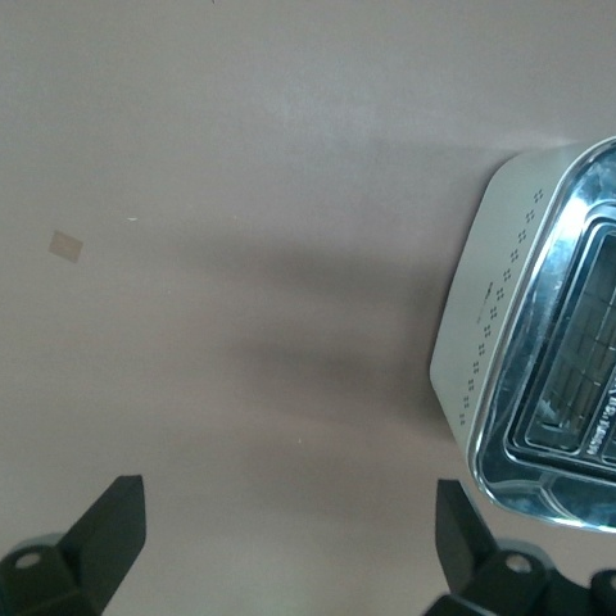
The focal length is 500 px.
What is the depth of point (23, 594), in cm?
9.5
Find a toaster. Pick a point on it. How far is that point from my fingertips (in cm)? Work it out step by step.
Where the fingertips would meet: pixel (295, 490), depth ≈ 16.4 cm
Toaster: pixel (583, 362), depth ≈ 32.9 cm
Forward = object depth − fingertip depth = 32.9 − 16.4 = 16.5 cm
Right of the fingertips ≈ 18.1 cm
Down from the fingertips ≈ -2.5 cm
Straight-line distance = √(forward² + right² + down²) = √(16.5² + 18.1² + (-2.5)²) = 24.6 cm
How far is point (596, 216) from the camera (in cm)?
28.0
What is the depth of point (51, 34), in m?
0.433
